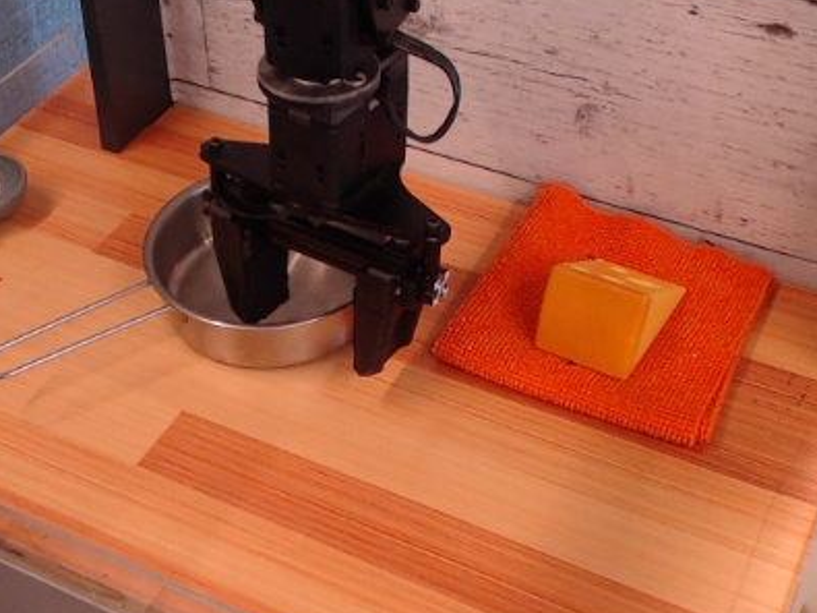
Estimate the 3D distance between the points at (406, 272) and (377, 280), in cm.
1.1
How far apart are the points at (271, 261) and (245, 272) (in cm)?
1.7
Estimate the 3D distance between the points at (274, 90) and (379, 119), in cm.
4.5
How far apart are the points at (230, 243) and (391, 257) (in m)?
0.066
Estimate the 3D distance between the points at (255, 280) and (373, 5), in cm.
12.8
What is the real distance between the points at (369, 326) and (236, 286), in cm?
6.0
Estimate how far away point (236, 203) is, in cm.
45.2
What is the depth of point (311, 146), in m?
0.411
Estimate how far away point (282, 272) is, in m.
0.487
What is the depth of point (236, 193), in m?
0.453
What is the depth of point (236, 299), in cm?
47.4
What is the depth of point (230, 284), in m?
0.471
